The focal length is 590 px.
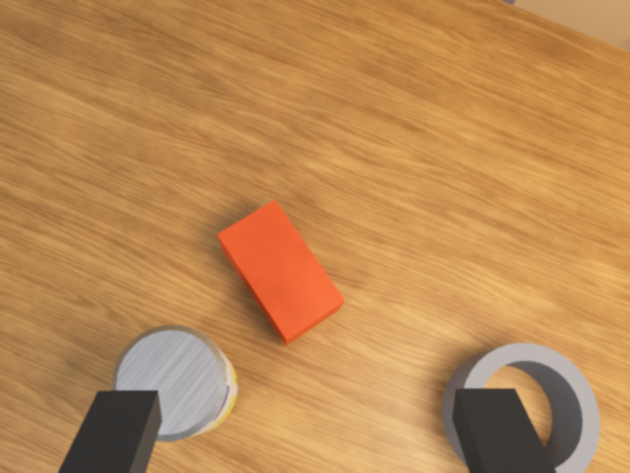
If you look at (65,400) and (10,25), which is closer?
(65,400)

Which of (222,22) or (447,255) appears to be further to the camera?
(222,22)

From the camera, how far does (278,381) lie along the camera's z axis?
45.9 centimetres

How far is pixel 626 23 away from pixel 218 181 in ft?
1.31

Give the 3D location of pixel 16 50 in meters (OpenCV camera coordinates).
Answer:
(-0.266, -0.165, 0.524)

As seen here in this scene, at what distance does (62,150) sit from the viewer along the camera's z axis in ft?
1.64

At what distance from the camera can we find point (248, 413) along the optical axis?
0.45 meters

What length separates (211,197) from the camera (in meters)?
0.50

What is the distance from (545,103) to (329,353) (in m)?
0.31

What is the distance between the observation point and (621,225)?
20.37 inches

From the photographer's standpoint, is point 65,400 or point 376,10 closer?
point 65,400

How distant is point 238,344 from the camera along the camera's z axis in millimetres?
465

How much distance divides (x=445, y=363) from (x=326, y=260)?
126 millimetres

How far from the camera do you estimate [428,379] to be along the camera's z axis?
46.8 cm

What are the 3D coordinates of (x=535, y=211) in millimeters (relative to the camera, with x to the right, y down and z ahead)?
(193, -22, 515)

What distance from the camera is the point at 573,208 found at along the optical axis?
20.42 inches

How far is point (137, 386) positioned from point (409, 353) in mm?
225
